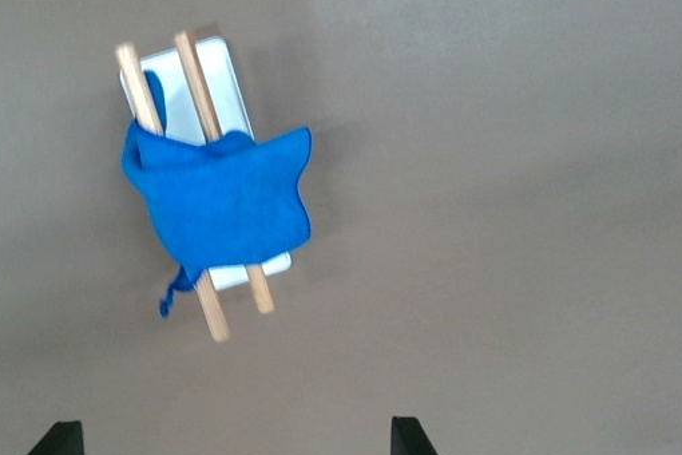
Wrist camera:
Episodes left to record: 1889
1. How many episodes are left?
1889 episodes left
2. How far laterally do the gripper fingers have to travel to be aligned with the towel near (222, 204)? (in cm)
left by 2.9
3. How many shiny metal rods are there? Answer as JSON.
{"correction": "the rods look wooden, not metal", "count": 2}
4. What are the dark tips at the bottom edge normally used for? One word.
Gripping
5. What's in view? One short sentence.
A blue cloth lies over two wooden rods and a white panel on a grey-brown surface, with two dark gripper tips at the bottom edge.
